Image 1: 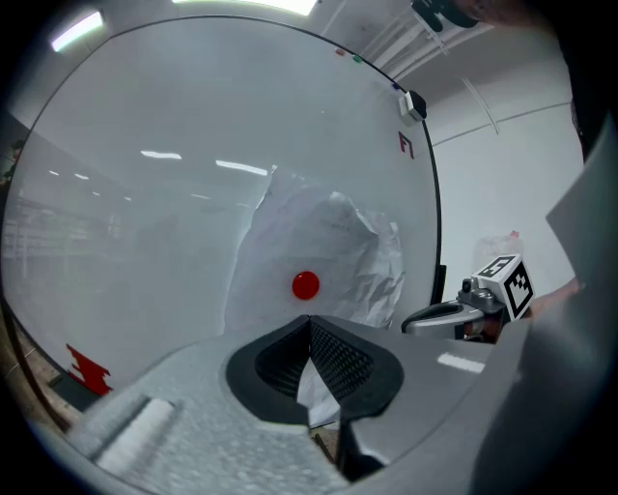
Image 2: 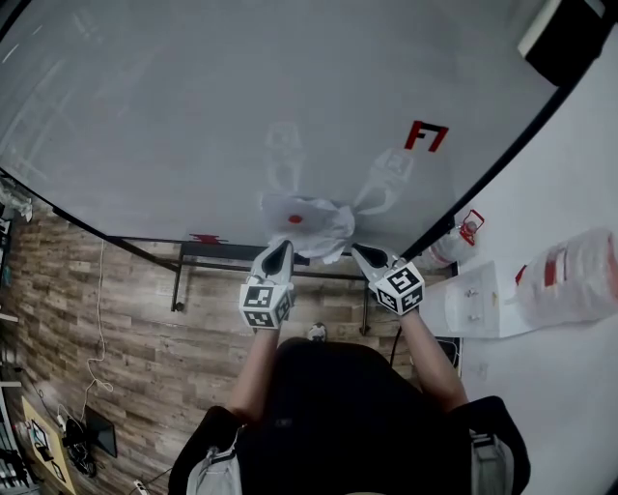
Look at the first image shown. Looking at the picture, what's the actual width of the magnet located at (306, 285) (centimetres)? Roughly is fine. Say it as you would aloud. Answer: Three centimetres.
